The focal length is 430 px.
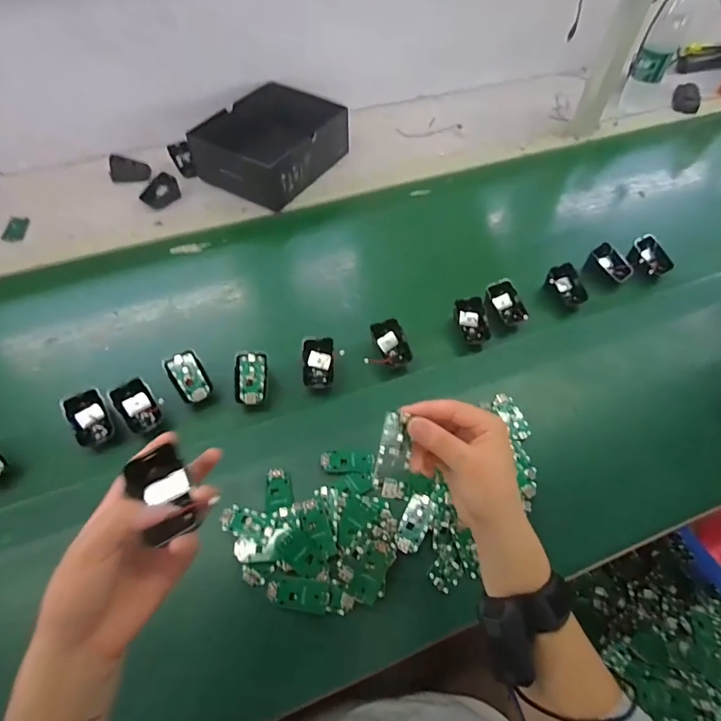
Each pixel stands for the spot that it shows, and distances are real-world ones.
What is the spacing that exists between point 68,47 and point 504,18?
0.799 m

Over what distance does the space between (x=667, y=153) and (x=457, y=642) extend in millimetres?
1261

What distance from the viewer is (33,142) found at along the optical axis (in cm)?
83.8

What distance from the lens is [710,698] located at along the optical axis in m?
0.598

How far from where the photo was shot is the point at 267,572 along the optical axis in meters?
0.459

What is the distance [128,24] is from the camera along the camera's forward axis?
797 mm

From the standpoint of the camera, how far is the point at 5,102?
78.2cm

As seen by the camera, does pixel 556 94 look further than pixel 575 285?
Yes

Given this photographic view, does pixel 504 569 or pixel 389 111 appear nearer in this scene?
pixel 504 569

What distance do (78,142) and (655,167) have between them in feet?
4.423

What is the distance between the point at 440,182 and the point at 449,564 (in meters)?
0.698

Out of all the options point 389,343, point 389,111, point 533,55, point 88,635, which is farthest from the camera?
point 389,111

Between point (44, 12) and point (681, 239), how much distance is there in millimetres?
1381

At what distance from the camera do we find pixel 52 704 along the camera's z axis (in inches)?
10.41

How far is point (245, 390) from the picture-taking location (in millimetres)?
565

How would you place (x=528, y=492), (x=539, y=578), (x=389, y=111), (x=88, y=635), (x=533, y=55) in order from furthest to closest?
(x=389, y=111), (x=533, y=55), (x=528, y=492), (x=539, y=578), (x=88, y=635)

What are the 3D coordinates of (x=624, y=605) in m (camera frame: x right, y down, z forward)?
(0.443, 0.414, 0.700)

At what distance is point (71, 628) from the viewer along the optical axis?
0.265 m

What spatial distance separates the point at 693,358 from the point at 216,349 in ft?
2.332

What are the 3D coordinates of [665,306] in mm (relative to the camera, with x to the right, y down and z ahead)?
(504, -87, 709)

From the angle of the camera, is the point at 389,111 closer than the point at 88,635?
No

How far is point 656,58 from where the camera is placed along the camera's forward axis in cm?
92.3

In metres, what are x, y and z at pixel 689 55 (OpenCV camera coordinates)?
(0.825, -0.758, 1.101)
